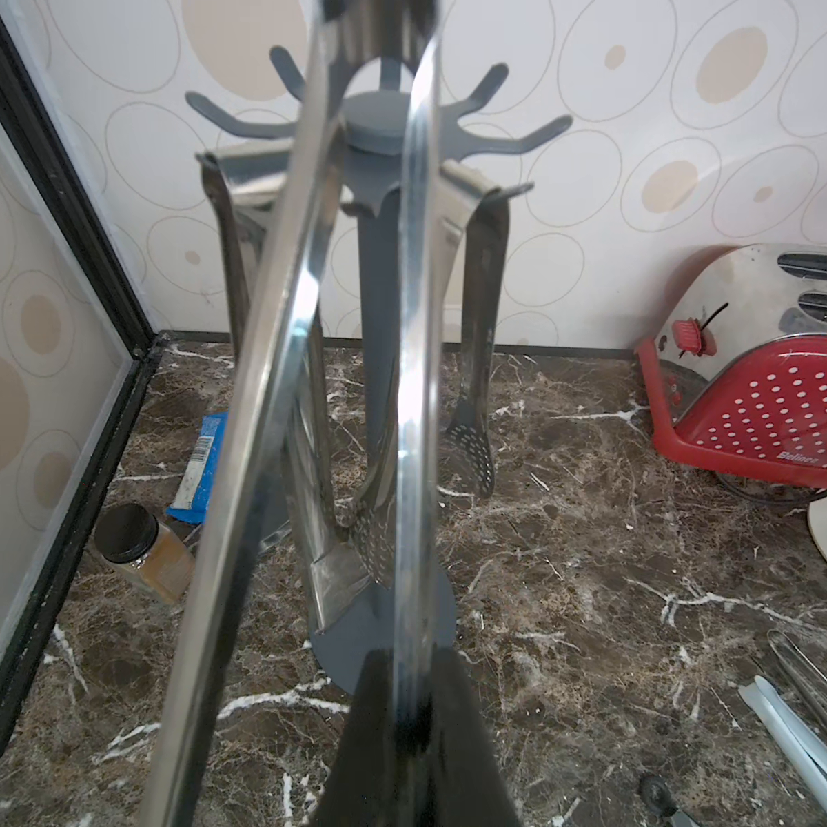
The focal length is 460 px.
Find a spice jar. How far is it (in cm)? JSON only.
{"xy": [137, 544], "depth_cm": 36.0}
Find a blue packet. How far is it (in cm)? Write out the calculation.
Position in the image: (188, 506)
Opposite edges: (184, 521), (208, 415)
Span in pixels = √((208 - 184)² + (521 - 415)²) = 109 px
Real span ≈ 11.8 cm
Distance = focal length × real span / span in pixels = 460 × 11.8 / 109 = 49.8 cm
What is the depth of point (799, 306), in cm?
43.7
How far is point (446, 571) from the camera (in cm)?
46.7
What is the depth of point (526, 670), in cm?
41.9
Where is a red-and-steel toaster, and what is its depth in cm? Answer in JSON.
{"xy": [776, 386], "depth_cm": 44.3}
